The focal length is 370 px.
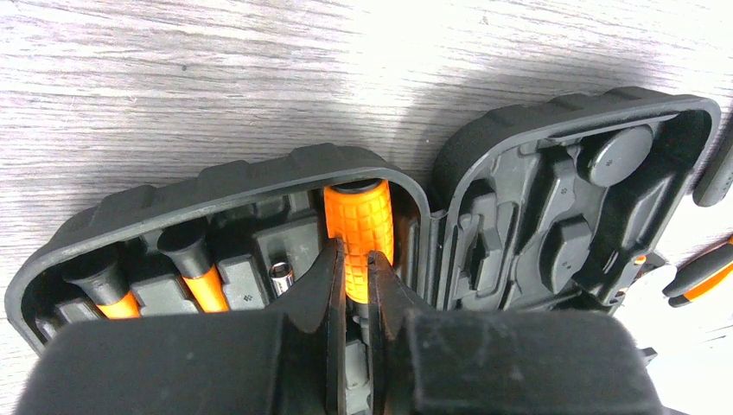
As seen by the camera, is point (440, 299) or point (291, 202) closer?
point (291, 202)

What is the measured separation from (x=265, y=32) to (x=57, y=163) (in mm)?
81

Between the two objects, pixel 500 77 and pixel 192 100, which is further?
pixel 500 77

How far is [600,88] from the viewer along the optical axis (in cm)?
18.0

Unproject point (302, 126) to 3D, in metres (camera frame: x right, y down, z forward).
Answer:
(-0.024, -0.031, 0.141)

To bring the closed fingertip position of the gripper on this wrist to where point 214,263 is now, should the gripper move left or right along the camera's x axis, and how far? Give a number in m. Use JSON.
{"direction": "left", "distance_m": 0.051}

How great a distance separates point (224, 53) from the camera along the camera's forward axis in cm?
11.7

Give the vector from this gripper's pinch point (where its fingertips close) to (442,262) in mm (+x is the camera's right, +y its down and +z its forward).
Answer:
(38, 7, 24)

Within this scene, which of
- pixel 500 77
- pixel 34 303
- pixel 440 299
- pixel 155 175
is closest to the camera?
pixel 34 303

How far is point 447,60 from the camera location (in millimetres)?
144

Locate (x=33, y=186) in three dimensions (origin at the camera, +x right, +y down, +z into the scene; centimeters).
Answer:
(-11.1, -0.7, 12.3)

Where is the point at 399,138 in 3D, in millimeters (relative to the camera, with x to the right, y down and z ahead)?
(14, -30, 159)

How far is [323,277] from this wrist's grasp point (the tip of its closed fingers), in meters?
0.05

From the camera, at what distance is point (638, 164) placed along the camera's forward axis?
7.26 inches

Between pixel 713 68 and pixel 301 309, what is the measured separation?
25.0 centimetres

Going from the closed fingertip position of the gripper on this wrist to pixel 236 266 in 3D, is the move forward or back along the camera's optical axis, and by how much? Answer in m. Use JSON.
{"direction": "back", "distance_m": 0.018}

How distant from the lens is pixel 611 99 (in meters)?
0.16

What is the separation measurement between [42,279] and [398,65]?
0.448 feet

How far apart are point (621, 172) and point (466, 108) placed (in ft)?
0.29

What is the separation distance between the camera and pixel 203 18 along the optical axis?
0.11 meters

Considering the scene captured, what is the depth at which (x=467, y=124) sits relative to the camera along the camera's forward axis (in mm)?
162

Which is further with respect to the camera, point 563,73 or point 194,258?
point 563,73

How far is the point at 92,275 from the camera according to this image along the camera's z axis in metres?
0.12

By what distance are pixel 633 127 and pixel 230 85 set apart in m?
0.17

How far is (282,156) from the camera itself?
0.441 feet

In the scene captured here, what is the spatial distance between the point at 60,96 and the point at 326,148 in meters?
0.08

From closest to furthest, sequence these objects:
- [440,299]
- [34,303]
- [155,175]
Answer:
[34,303]
[155,175]
[440,299]
